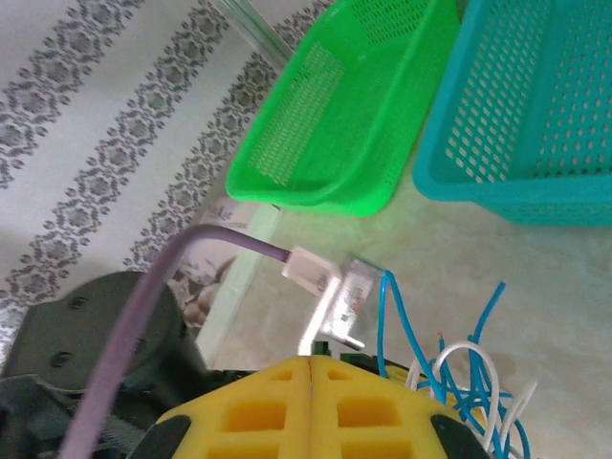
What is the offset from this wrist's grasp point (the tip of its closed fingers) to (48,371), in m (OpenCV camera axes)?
(-0.096, 0.016, 0.044)

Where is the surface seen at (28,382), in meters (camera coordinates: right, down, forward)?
(-0.101, 0.054, 0.136)

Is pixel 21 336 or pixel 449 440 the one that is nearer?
pixel 449 440

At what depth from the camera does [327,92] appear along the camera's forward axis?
0.623 metres

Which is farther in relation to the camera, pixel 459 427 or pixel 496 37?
pixel 496 37

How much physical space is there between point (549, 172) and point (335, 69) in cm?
41.2

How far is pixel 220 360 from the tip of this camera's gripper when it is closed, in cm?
44.9

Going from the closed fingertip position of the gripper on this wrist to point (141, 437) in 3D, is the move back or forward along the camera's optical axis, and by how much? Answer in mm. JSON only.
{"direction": "forward", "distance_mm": 59}

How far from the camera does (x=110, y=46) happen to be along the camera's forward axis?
0.605 meters

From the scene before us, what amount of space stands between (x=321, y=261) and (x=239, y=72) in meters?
0.665

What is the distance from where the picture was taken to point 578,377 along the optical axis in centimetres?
24.5

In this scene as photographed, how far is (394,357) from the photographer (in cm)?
34.0

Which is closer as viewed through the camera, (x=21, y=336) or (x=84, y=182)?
(x=21, y=336)

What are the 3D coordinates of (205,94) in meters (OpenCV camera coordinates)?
(-0.193, -0.266, 0.715)

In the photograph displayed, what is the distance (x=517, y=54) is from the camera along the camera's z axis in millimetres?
357

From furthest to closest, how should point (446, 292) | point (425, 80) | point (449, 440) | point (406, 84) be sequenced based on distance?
point (425, 80) > point (406, 84) > point (446, 292) > point (449, 440)

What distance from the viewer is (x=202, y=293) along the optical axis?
546 millimetres

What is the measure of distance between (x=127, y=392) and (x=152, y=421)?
0.080ft

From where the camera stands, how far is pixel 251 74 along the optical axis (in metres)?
0.768

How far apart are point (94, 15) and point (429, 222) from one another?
602 millimetres

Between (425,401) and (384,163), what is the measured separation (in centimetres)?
35.3

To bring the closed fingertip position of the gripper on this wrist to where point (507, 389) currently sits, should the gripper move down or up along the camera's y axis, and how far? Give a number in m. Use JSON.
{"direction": "down", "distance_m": 0.077}

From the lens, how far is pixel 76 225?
60.5 cm

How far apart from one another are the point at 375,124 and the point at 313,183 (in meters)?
0.205

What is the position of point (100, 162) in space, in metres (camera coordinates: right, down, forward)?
(-0.339, -0.118, 0.616)

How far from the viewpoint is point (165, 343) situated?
0.143 metres

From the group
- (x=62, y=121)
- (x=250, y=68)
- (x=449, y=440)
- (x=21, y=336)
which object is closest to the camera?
(x=449, y=440)
